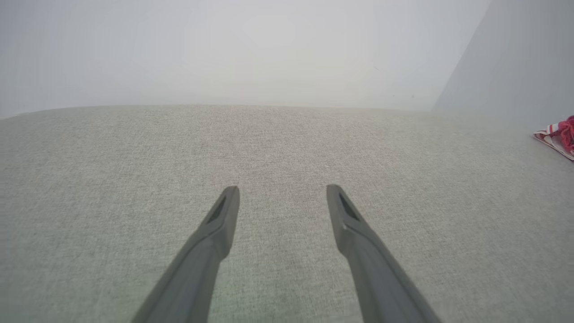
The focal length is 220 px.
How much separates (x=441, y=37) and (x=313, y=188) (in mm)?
618

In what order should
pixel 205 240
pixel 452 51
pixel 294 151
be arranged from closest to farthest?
pixel 205 240
pixel 294 151
pixel 452 51

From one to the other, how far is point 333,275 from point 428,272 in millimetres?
73

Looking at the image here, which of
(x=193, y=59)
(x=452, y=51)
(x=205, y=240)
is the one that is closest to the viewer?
(x=205, y=240)

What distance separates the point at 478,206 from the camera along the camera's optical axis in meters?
0.212

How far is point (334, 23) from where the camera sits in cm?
47.7

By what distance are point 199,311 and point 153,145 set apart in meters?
0.224

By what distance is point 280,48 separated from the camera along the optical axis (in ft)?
1.603

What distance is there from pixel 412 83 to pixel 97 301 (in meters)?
0.755

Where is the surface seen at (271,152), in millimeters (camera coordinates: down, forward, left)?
(-20, 241, 17)

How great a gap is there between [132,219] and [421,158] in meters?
0.301

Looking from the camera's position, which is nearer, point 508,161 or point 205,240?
point 205,240

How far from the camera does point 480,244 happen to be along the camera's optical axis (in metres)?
0.181

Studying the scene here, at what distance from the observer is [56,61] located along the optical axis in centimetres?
41.2

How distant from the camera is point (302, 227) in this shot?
0.174 meters

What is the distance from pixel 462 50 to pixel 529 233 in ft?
1.972

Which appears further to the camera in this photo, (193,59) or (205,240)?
(193,59)

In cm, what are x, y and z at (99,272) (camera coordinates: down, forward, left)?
(6.5, 13.6, 12.1)

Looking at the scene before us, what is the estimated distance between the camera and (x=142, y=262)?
0.143 meters

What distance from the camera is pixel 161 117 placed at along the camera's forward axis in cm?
29.3

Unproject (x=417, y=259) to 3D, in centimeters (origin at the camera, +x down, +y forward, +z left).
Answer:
(6.7, 16.5, -9.9)

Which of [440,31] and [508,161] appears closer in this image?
[508,161]

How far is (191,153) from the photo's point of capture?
22.9cm
